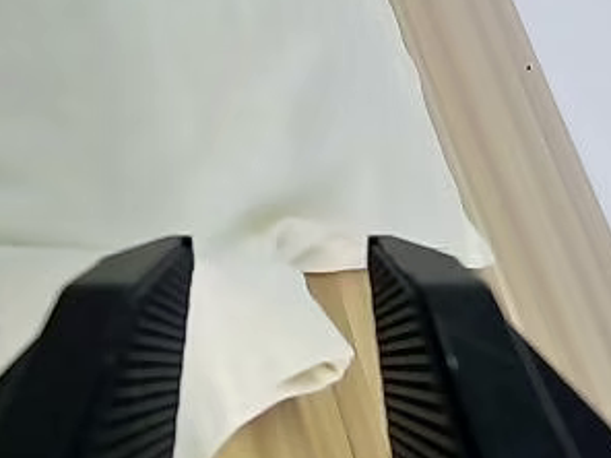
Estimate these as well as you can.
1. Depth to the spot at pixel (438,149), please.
16.0 inches
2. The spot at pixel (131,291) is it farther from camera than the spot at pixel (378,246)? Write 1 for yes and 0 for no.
0
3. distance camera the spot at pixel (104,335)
2.5 inches
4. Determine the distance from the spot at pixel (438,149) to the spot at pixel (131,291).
14.0 inches
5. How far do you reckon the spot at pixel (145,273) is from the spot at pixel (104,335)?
0.5 inches
